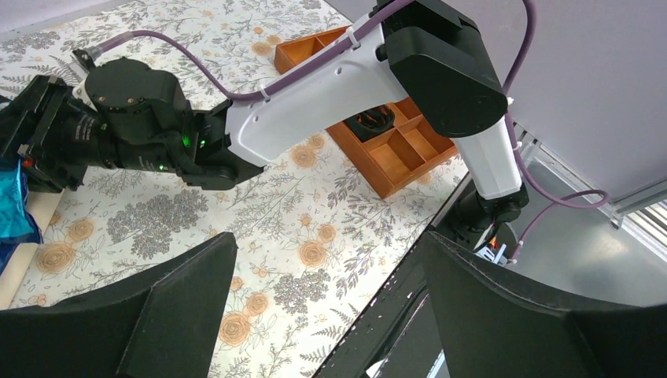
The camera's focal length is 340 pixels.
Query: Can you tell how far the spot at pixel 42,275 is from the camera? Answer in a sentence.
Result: The z-distance from the camera to the spot at pixel 42,275 is 15.8 in.
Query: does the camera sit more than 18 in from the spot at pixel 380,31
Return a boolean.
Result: false
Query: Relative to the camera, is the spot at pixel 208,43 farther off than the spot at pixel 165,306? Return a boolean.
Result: true
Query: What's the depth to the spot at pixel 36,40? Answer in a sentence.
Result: From the lens, the spot at pixel 36,40 is about 21.8 in away.
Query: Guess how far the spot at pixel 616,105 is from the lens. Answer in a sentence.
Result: The spot at pixel 616,105 appears at a camera distance of 24.7 in.
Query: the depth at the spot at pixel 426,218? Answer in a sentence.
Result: The distance between the lens and the spot at pixel 426,218 is 23.1 in.
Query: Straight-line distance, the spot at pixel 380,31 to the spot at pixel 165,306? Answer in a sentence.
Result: The distance of the spot at pixel 380,31 from the spot at pixel 165,306 is about 9.4 in.
